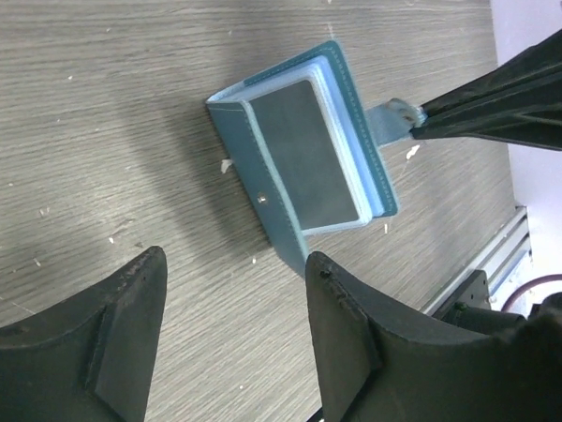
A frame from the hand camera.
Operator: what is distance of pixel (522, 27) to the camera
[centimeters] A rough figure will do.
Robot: I'd say 57cm.
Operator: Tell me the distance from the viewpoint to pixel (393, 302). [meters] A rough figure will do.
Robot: Around 0.10m.
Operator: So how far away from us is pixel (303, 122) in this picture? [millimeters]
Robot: Its depth is about 215mm.
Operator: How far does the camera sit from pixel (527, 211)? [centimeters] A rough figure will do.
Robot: I'd estimate 66cm.
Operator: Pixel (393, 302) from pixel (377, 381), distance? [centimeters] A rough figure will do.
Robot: Just about 3cm.
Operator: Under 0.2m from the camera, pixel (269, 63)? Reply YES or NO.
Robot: NO
